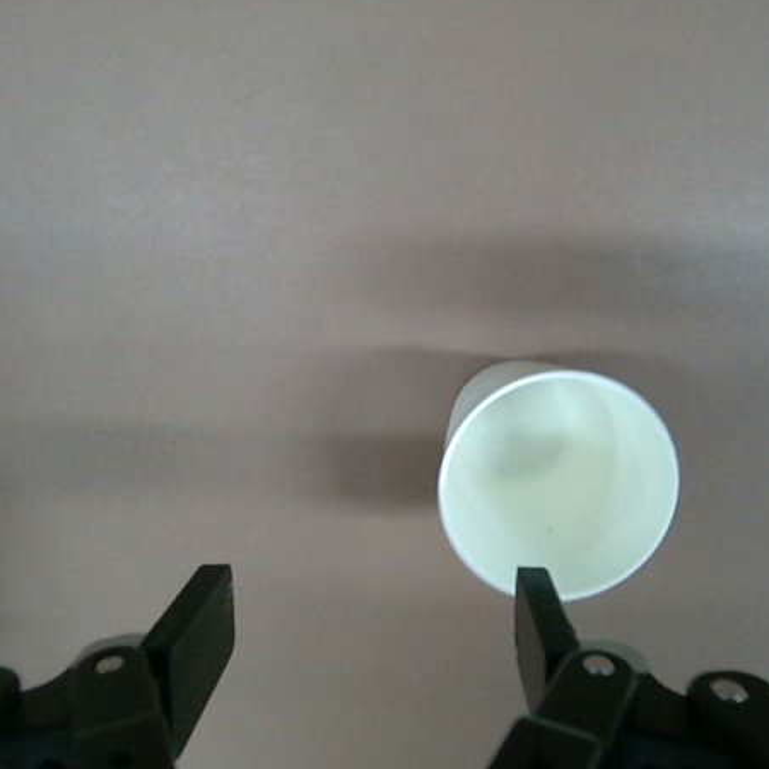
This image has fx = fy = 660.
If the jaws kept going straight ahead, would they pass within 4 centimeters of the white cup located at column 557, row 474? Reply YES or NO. NO
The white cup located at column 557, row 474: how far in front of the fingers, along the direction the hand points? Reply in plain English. To be level with the white cup located at column 557, row 474, the gripper must still advance 122 millimeters.
